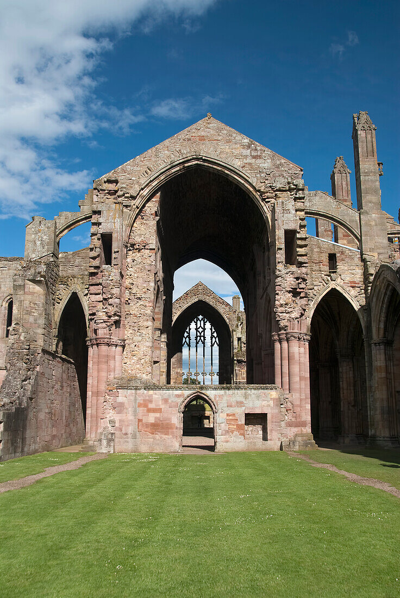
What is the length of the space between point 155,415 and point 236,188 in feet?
37.3

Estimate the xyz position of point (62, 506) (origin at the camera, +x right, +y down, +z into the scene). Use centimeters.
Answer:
(-205, 311, 775)

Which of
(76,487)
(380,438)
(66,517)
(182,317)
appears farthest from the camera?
(182,317)

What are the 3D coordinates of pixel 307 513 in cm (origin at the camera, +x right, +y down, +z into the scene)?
(149, 297, 718)

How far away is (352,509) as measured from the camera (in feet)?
24.3

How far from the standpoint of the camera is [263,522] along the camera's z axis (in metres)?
6.66

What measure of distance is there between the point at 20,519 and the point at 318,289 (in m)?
16.0

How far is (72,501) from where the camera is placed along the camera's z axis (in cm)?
816

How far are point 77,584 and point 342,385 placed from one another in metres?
20.9

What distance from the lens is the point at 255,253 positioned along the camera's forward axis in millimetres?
25062

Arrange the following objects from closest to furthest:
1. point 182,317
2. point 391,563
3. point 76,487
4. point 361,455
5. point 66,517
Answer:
point 391,563
point 66,517
point 76,487
point 361,455
point 182,317

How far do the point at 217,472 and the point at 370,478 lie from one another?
3185 millimetres

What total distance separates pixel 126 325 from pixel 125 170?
20.0ft

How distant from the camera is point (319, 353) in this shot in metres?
27.7

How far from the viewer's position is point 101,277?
61.5ft

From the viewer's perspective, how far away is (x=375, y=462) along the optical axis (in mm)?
13852

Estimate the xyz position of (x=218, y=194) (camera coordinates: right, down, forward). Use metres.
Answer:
(0.85, -4.90, 24.27)

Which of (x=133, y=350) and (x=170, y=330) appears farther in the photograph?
(x=170, y=330)

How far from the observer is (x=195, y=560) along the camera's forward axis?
17.2ft

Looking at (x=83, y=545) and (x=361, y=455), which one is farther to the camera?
(x=361, y=455)

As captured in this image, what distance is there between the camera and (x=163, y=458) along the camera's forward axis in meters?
14.3

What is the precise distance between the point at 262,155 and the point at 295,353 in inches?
319

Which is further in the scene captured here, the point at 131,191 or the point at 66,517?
the point at 131,191
